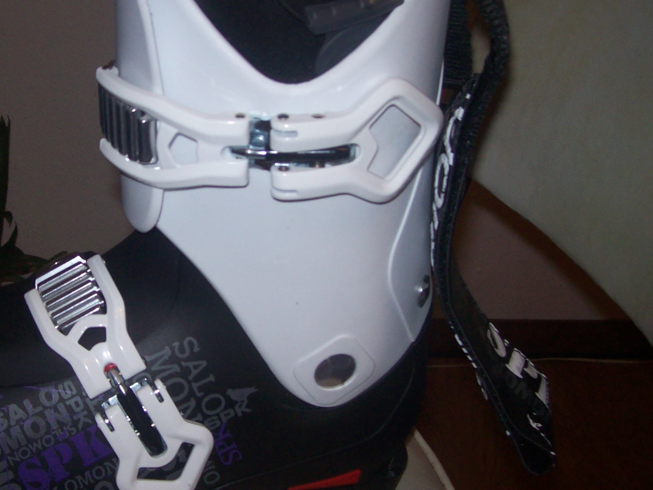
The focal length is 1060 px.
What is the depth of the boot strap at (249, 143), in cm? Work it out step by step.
Opposite edges: (101, 141), (428, 154)
True size: about 13.8 cm
Apparent size = sqrt((428 - 101)^2 + (154 - 141)^2) = 327 px
Distance from the camera = focal length * true size / apparent size = 1060 * 13.8 / 327 = 44.7 cm
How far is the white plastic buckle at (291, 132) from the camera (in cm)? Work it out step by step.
Opposite edges: (102, 138), (430, 151)
True size: about 13.8 cm
Apparent size = sqrt((430 - 102)^2 + (151 - 138)^2) = 328 px
Distance from the camera = focal length * true size / apparent size = 1060 * 13.8 / 328 = 44.6 cm
